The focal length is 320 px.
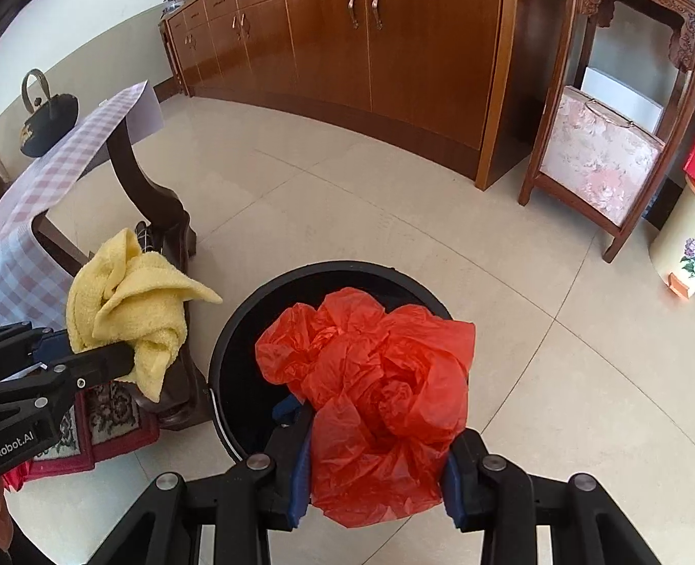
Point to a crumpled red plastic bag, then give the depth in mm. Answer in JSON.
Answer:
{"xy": [381, 388], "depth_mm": 90}

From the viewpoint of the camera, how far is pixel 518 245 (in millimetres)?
644

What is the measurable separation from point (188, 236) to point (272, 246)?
0.227 m

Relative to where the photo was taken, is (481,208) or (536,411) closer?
(536,411)

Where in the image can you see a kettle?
(46,116)

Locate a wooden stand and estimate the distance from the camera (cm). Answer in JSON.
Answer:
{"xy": [550, 186], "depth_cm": 63.0}

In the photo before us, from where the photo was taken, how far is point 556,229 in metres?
0.669

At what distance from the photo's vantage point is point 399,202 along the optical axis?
76.1 centimetres

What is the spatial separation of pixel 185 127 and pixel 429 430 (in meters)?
1.863

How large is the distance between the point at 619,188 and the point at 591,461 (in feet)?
1.906

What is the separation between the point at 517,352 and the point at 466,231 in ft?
1.012

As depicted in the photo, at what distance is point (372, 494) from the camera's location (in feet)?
0.261

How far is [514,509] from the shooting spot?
47 millimetres

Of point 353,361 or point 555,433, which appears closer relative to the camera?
point 353,361

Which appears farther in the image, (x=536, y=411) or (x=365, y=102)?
(x=365, y=102)

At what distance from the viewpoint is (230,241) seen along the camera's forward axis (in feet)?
2.462

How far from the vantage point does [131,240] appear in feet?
0.437

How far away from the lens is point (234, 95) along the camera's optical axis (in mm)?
1457

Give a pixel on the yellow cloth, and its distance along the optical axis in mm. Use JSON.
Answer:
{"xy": [130, 306], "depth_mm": 122}

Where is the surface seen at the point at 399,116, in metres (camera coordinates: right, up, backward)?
(0.141, 0.498, -0.833)

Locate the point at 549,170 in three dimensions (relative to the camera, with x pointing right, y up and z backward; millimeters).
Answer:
(487, 296, -626)
